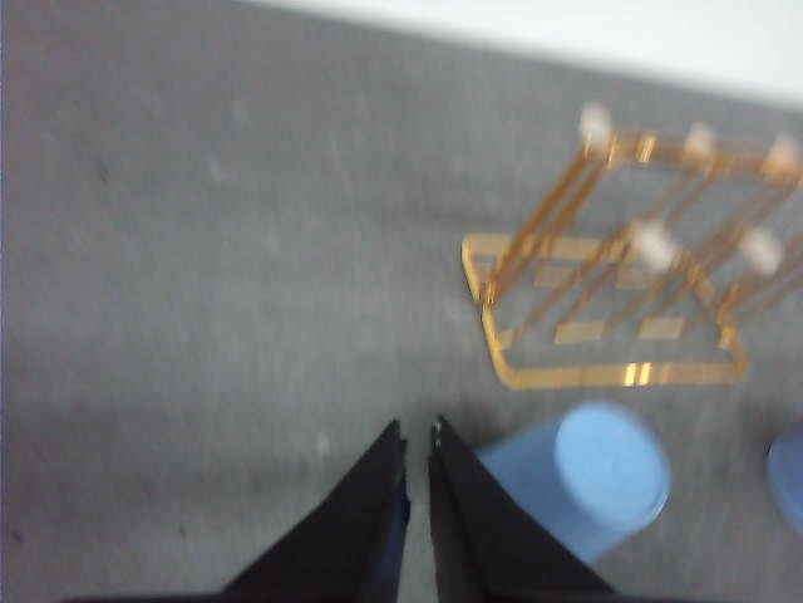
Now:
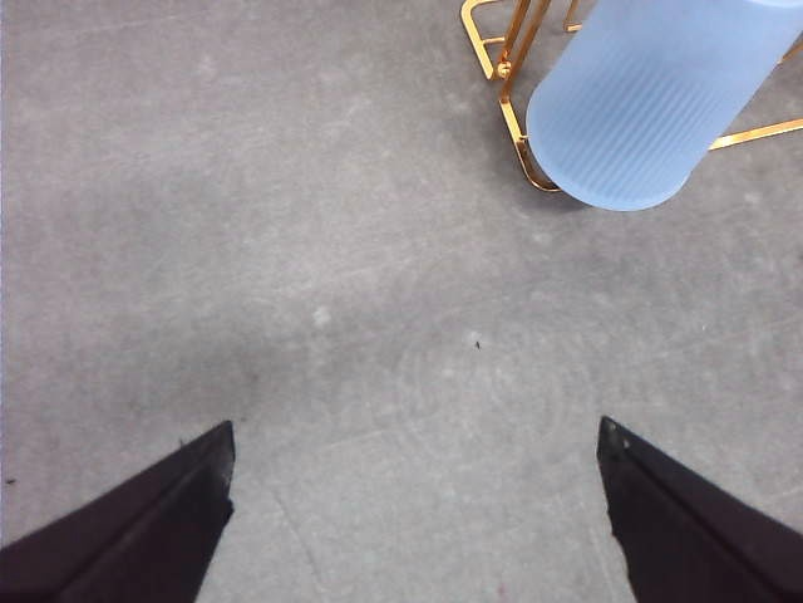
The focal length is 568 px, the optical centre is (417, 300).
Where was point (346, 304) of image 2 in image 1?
[346, 442]
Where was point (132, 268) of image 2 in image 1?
[181, 379]
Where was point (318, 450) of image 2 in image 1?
hidden
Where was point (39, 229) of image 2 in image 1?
[113, 334]
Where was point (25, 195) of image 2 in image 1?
[109, 306]
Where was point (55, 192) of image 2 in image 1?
[134, 310]
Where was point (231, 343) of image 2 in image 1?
[247, 455]
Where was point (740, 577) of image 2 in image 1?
on the gripper
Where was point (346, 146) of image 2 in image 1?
[366, 323]
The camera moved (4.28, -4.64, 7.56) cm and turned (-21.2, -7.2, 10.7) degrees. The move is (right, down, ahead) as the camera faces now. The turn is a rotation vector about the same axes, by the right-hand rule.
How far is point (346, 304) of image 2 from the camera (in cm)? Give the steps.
In image 1: (346, 442)
Lens distortion: small
With the camera's turn undone = (346, 442) rotated by (21.2, 7.2, -10.7) degrees = (426, 233)
Parallax in x = 426 - 346 = 80 px
Pixels from centre = 426 - 417 = 9 px
Depth = (focal length · move right - pixels from centre · move ahead) / parallax = (568 · 4.28 - 9 · 7.56) / 80 = (2431.04 - 68.04) / 80 = 2363 / 80 = 29.5 cm
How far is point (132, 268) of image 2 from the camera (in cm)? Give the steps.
In image 1: (181, 379)
Lens distortion: small
With the camera's turn undone = (181, 379) rotated by (21.2, 7.2, -10.7) degrees = (259, 203)
Parallax in x = 259 - 132 = 127 px
Pixels from centre = 259 - 417 = -158 px
Depth = (focal length · move right - pixels from centre · move ahead) / parallax = (568 · 4.28 - (-158) · 7.56) / 127 = (2431.04 - (-1194.48)) / 127 = 3625.52 / 127 = 28.5 cm
